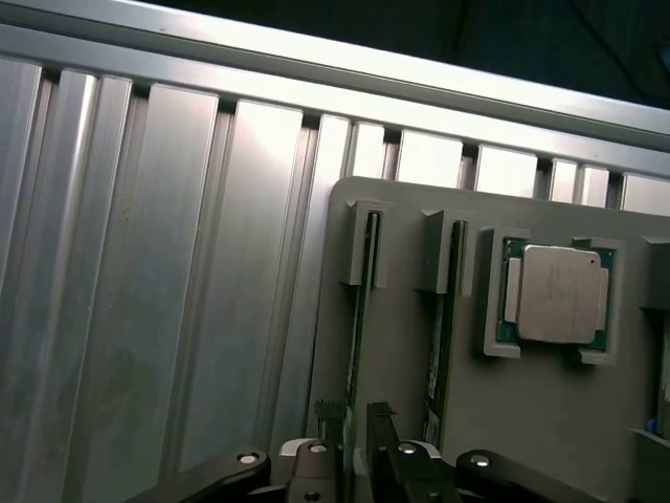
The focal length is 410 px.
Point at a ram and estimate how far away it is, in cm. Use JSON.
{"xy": [359, 313], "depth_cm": 17.8}
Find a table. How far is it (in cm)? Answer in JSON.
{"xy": [158, 262], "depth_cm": 18.8}
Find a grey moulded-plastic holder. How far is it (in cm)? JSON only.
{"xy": [544, 419], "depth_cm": 19.5}
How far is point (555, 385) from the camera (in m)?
0.196
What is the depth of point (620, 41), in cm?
114.9
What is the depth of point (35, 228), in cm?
18.3
